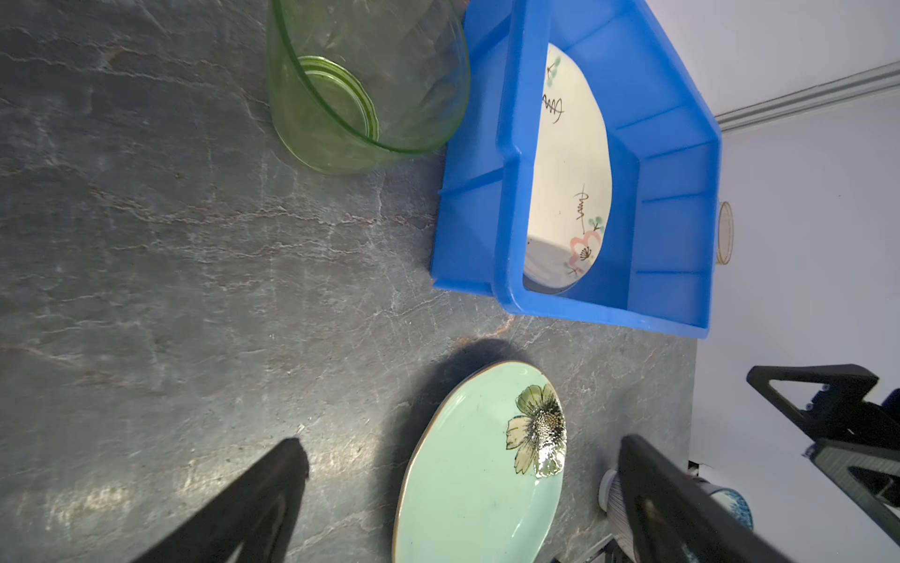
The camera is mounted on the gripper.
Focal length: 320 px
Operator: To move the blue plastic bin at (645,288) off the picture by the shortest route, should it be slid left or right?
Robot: right
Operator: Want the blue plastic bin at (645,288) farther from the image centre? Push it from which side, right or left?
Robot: left
